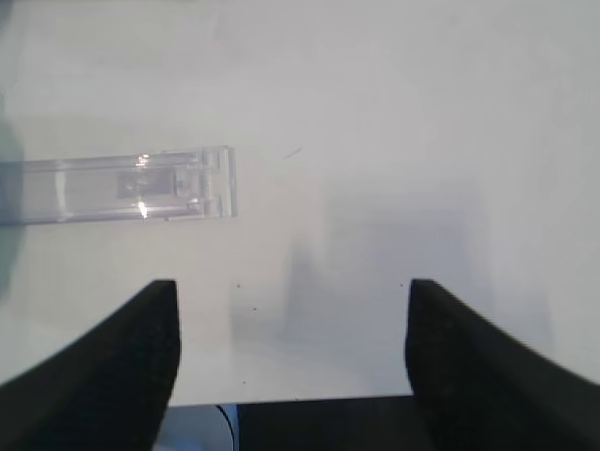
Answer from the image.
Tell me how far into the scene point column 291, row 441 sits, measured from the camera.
27.6 cm from the camera.

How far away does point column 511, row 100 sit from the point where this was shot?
Looks like 28.0 cm.

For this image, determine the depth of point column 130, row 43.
The camera is 26.9 cm from point column 130, row 43.

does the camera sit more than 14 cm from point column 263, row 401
Yes

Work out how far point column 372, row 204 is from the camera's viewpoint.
The depth is 27.3 cm.

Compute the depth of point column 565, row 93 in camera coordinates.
Point column 565, row 93 sits about 28.2 cm away.

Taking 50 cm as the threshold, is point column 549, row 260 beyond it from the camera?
No

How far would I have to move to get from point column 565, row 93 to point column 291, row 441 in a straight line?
They're about 24.9 cm apart.

